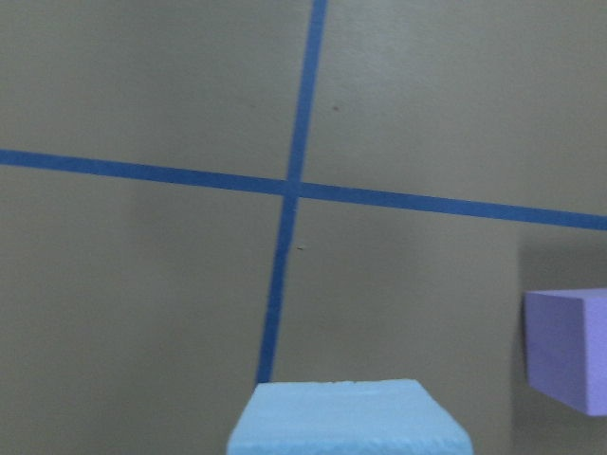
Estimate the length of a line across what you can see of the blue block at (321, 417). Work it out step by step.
Real size ~ 5.6 cm
Endpoints: (241, 417), (451, 417)
Size in pixels = 451 - 241 = 210 px
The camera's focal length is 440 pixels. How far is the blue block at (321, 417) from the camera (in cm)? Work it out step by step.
Depth = focal length * real size / size in pixels = 440 * 5.6 / 210 = 11.7 cm
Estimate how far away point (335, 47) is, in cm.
29.6
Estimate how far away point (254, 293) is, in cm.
28.4
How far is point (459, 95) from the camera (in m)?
0.297
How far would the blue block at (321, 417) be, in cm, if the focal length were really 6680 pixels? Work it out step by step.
Depth = focal length * real size / size in pixels = 6680 * 5.6 / 210 = 178.1 cm
